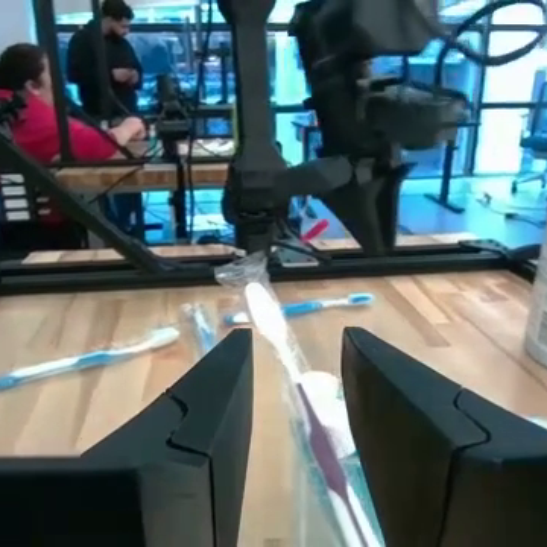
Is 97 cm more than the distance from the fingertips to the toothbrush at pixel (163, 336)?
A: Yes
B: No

A: Yes

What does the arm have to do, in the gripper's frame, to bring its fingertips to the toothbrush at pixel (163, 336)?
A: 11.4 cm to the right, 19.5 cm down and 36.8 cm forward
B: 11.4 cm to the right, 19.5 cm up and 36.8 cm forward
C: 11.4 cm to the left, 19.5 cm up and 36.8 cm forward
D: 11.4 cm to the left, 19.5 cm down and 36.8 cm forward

D: 11.4 cm to the left, 19.5 cm down and 36.8 cm forward

